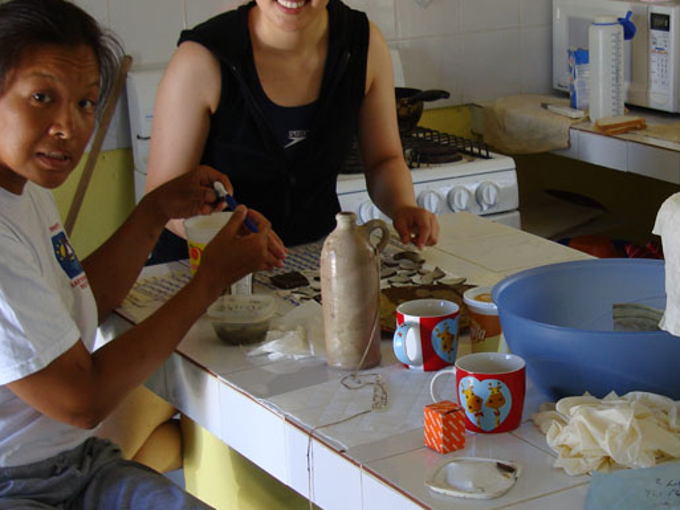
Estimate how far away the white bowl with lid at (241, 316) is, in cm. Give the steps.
Endpoints: (207, 313), (275, 313)
Actual size ≈ 10.7 cm
Apparent size = 275 − 207 = 68 px
Focal length ≈ 1390 px
Distance from the camera = focal length × actual size / apparent size = 1390 × 10.7 / 68 = 218.7 cm
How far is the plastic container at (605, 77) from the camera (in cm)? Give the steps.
Endpoints: (607, 19), (607, 121)
Actual size ≈ 30.4 cm
Apparent size = 121 − 19 = 102 px
Distance from the camera = focal length × actual size / apparent size = 1390 × 30.4 / 102 = 414.3 cm
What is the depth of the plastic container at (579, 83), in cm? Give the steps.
Endpoints: (579, 48), (580, 111)
Actual size ≈ 19.4 cm
Apparent size = √((580 − 579)² + (111 − 48)²) = 63 px
Distance from the camera = focal length × actual size / apparent size = 1390 × 19.4 / 63 = 428.0 cm
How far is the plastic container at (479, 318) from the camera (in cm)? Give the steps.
Endpoints: (476, 285), (489, 350)
Actual size ≈ 10.1 cm
Apparent size = √((489 − 476)² + (350 − 285)²) = 66 px
Distance from the camera = focal length × actual size / apparent size = 1390 × 10.1 / 66 = 212.7 cm
